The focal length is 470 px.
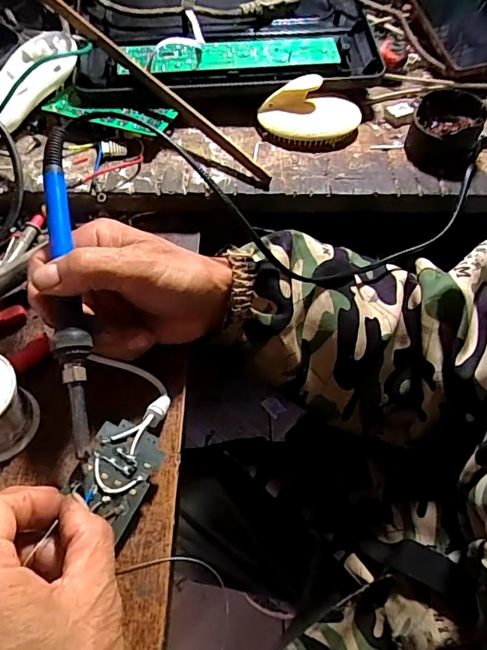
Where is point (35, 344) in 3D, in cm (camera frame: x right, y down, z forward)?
(-14.3, 1.3, 32.2)

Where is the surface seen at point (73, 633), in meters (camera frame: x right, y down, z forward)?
(-0.069, 0.124, 0.189)

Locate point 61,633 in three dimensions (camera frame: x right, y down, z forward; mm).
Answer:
(-72, 122, 185)

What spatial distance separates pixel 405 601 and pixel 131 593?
28.1 cm

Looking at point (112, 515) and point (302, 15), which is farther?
point (302, 15)

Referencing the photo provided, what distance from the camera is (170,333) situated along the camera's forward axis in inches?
12.70

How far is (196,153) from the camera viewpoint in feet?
1.38

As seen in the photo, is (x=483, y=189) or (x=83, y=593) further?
(x=483, y=189)

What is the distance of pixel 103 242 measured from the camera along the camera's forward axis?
289 millimetres

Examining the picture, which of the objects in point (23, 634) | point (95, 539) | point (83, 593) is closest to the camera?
point (23, 634)

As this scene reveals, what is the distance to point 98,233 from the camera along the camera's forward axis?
11.41 inches

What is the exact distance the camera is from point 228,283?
1.030 feet

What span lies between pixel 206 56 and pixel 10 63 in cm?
17.9

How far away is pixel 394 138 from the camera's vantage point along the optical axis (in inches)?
17.37

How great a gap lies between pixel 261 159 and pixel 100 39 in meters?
0.18

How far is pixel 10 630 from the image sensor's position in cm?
17.4

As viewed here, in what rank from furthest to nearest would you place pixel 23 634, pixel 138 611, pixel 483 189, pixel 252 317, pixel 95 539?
1. pixel 483 189
2. pixel 252 317
3. pixel 138 611
4. pixel 95 539
5. pixel 23 634

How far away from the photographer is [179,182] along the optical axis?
39.5cm

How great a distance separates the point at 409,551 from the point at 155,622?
0.896 feet

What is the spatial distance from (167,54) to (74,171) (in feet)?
0.50

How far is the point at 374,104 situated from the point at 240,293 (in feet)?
0.93

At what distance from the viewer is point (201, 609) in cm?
93.5

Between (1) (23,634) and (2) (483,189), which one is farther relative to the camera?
(2) (483,189)
